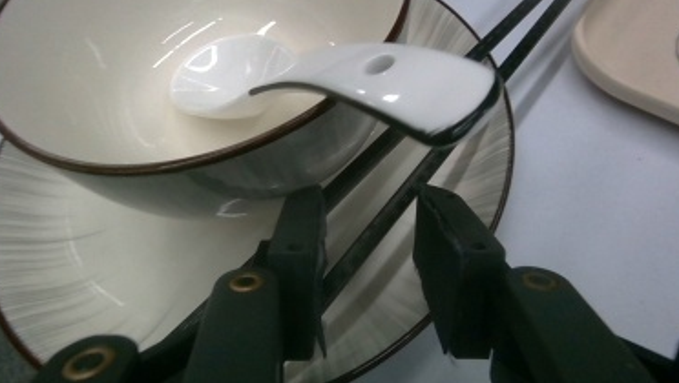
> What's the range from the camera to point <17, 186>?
The depth is 141 millimeters.
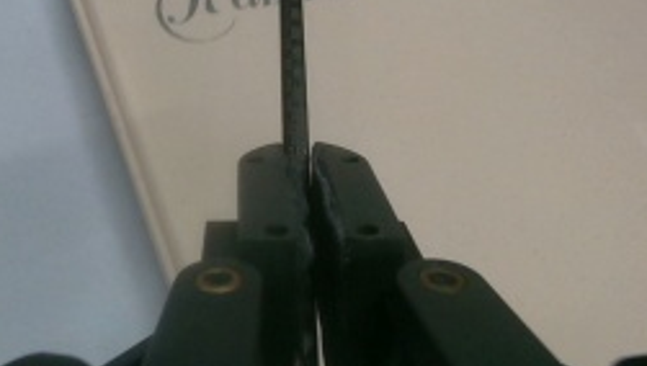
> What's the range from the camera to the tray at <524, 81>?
The depth is 249 millimeters.
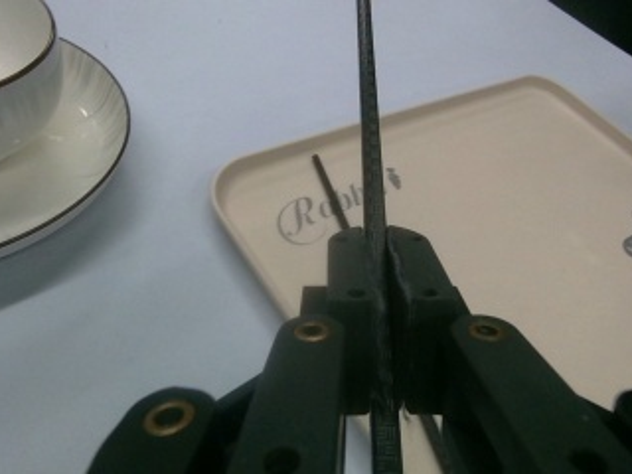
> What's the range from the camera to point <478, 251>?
The depth is 272 millimeters.
